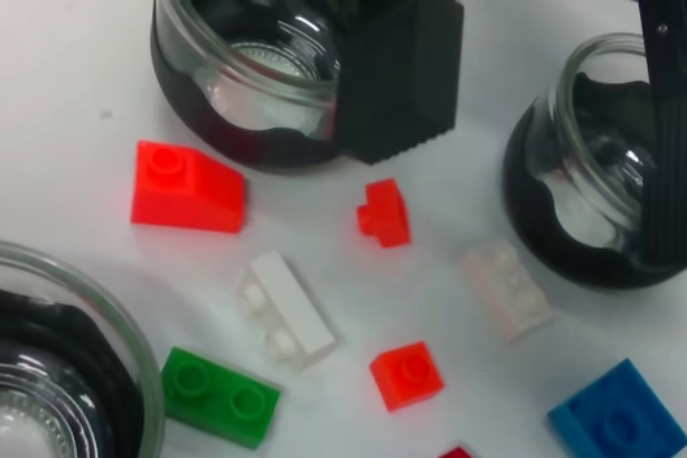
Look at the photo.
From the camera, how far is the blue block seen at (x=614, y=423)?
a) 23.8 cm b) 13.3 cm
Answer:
a
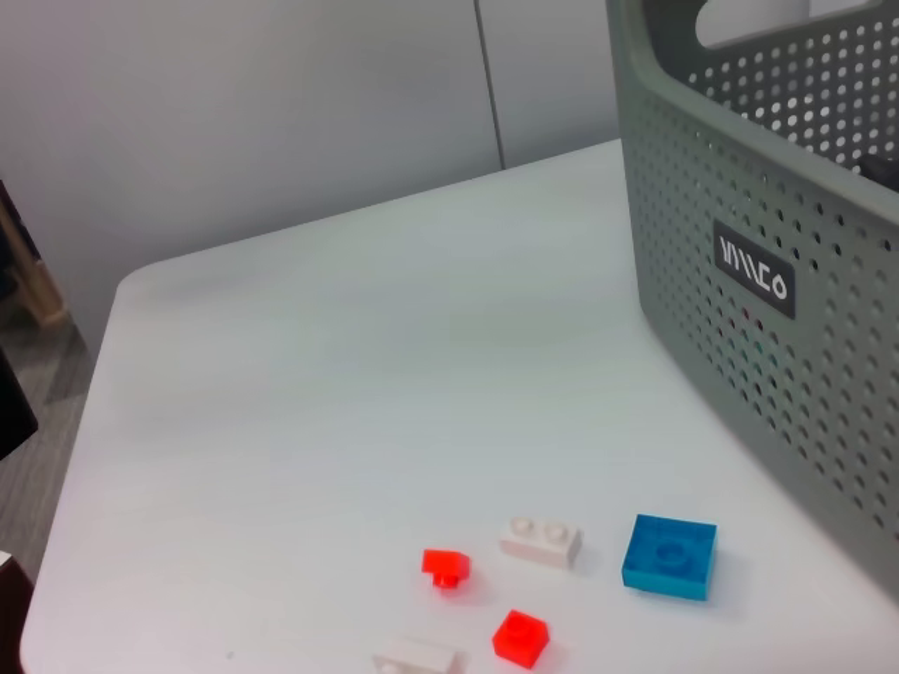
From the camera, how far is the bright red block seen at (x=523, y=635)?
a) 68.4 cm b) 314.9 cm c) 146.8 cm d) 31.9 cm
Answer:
d
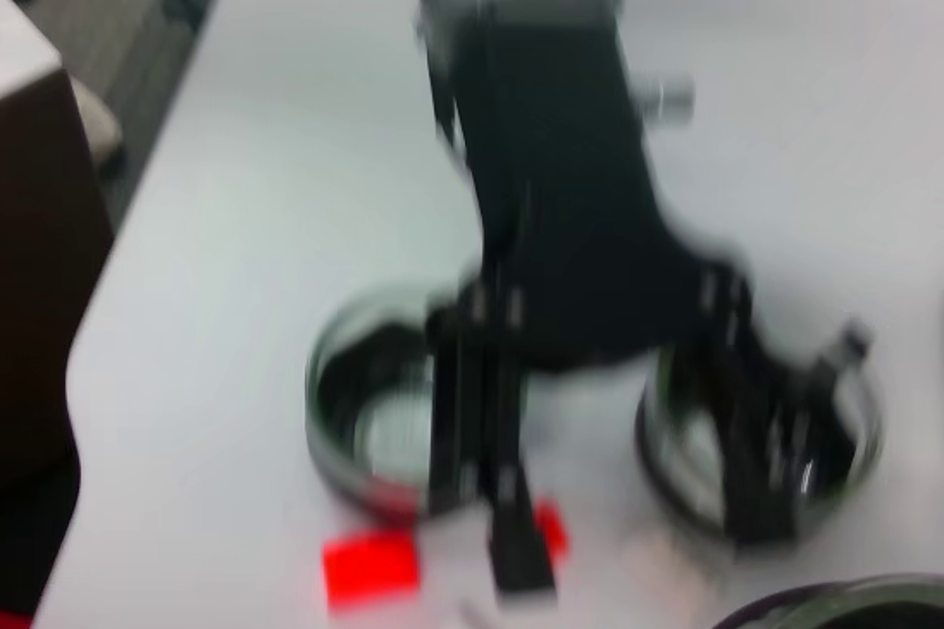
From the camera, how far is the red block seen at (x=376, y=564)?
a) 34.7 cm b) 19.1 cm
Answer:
a
